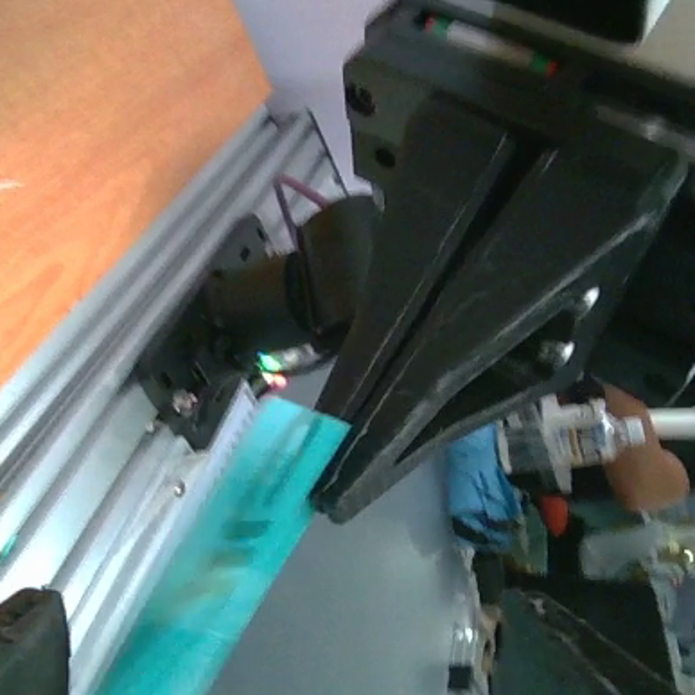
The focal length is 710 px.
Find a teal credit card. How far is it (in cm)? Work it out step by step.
Pixel: (252, 523)
Endpoints: (154, 595), (235, 641)
Size in pixels = √((235 - 154)² + (641 - 595)²) = 93 px
Real size ≈ 1.7 cm
Depth = focal length · real size / size in pixels = 710 · 1.7 / 93 = 13.0 cm
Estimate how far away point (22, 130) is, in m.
0.353
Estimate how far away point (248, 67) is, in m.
0.596
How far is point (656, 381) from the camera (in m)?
0.162
